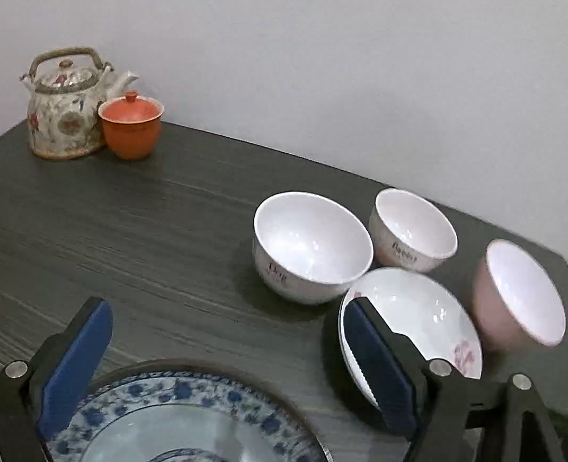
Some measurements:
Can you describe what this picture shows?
A gripper is over a dark wood-grain surface with a blue-patterned plate, several white and pink cups or bowls, an orange lidded pot and a floral teapot near a pale wall.
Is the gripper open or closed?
It is open.
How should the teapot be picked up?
Lift it gently by the handle over its top and keep it upright so the lid doesn't fall off.
What's the as-the-crow-flies distance from the floral teapot at (66,111) to the dark wood-grain table at (71,233) (centimetres)? Digits only.
17.2
